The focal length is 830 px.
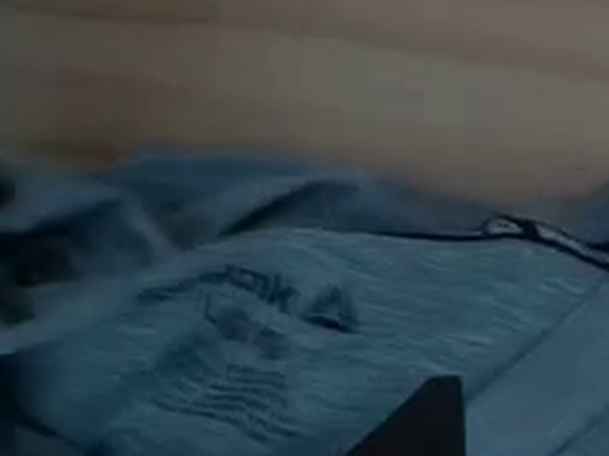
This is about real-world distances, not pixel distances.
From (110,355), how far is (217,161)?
0.187 ft

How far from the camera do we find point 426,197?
0.708 ft

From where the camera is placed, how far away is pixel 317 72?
0.748 feet

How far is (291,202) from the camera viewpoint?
0.701ft

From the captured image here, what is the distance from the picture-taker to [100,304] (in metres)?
0.208

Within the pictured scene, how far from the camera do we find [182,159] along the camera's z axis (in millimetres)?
233

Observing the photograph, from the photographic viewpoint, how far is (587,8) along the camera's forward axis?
20.7cm

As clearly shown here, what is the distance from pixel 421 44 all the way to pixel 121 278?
9.6cm

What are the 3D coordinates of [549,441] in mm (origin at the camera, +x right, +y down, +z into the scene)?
(58, 51, 187)

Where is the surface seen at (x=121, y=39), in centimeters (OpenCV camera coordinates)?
(-4.9, -5.2, 24.5)

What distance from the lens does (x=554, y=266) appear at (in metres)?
0.184

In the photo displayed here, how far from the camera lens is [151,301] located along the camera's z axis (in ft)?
0.686

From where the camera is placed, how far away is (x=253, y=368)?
0.206 metres

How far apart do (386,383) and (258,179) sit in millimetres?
63

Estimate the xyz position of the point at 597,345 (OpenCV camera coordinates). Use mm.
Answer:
(68, 27, 184)

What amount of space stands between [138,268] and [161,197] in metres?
0.022

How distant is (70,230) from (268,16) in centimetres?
7.7

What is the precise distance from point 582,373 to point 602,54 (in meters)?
0.082
